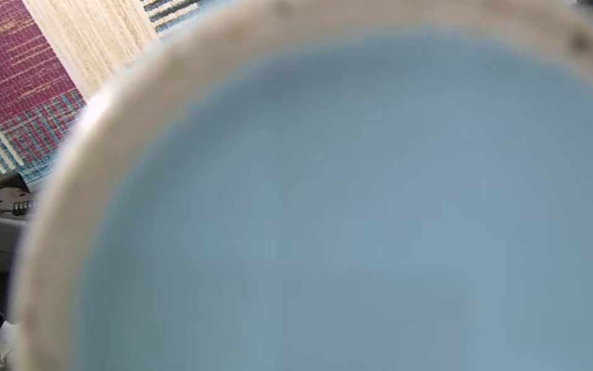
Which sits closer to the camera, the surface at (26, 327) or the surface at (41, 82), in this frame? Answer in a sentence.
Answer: Pretty sure it's the surface at (26, 327).
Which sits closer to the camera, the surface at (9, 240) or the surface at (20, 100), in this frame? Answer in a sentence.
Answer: Pretty sure it's the surface at (9, 240).
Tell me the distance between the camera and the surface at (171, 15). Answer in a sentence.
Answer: The camera is 0.656 m from the surface at (171, 15).
